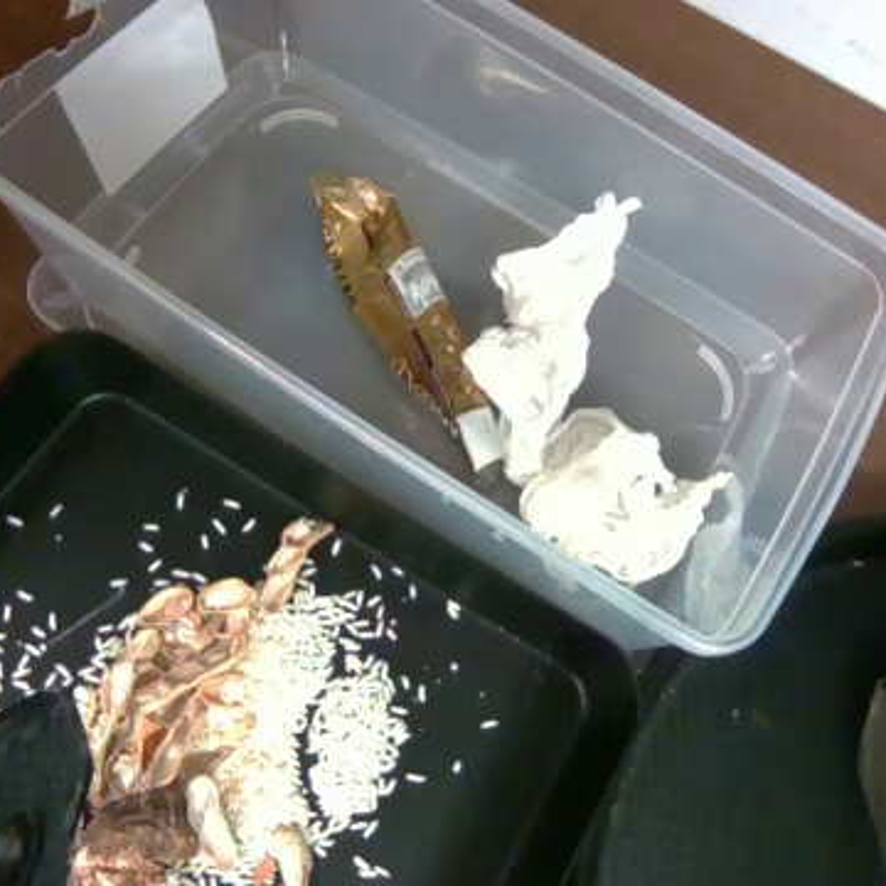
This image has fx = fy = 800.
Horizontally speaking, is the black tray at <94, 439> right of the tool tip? no
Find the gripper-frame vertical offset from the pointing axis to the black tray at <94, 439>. down by 7.3 cm
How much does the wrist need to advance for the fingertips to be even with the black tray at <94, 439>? 23.0 cm
